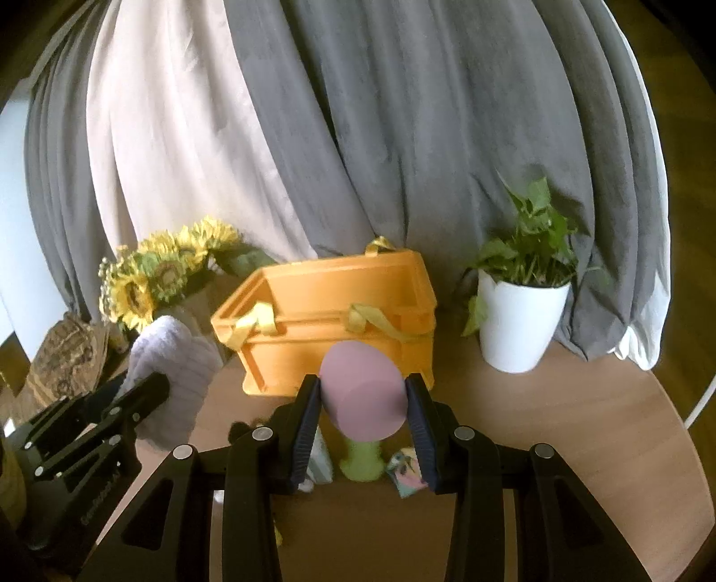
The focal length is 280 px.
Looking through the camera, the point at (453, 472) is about 6 centimeters away.
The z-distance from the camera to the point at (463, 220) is 39 centimeters.
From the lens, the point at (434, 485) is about 6 centimeters away.
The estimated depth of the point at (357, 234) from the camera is 45 centimeters.
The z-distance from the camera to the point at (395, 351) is 33 centimeters.
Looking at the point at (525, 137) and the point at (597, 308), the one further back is the point at (597, 308).
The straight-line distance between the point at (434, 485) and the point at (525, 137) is 42 centimeters.
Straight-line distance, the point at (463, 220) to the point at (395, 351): 23 centimeters.
